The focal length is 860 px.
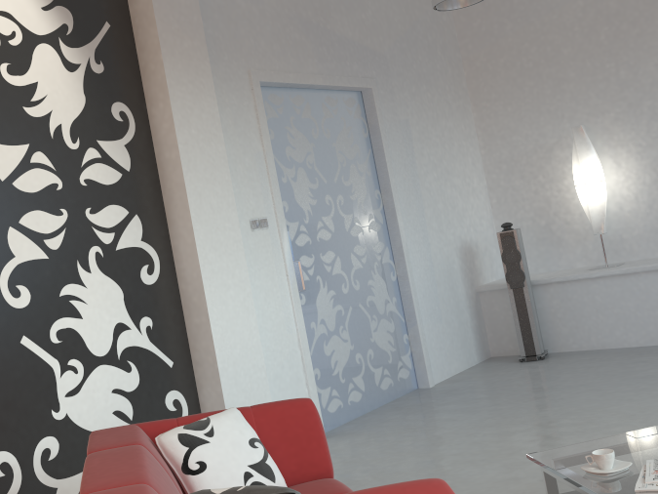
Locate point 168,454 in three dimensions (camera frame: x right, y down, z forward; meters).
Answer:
(-0.60, 0.77, 3.21)

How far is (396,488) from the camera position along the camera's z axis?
2.13 m

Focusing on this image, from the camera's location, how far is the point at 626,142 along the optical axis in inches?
304

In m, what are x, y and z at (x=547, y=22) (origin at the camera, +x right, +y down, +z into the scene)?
(2.00, -2.05, 7.98)

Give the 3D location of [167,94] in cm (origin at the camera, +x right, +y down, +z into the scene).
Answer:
(-94, -88, 492)

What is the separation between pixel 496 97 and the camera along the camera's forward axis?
8.35 meters

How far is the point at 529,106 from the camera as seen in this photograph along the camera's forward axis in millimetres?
8170

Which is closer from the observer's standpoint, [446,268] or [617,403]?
[617,403]

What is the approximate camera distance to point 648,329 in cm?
721

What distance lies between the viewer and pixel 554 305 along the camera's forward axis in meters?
7.64

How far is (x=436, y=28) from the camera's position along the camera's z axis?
8175 mm

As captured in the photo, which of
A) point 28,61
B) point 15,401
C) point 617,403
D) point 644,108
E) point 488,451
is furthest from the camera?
point 644,108

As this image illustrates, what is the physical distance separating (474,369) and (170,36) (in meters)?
4.06

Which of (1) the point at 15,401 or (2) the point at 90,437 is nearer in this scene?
(2) the point at 90,437

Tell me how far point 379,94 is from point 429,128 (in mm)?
789

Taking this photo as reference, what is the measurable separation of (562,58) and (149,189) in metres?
4.57

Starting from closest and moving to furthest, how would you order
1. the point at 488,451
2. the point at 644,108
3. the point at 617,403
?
the point at 488,451 < the point at 617,403 < the point at 644,108

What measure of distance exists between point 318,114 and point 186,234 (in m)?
2.02

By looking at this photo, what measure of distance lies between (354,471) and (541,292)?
332 centimetres

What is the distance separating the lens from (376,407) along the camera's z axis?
6.63 metres

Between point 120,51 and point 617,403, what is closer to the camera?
point 120,51

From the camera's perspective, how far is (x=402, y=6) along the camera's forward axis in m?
7.71

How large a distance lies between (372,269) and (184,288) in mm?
2200
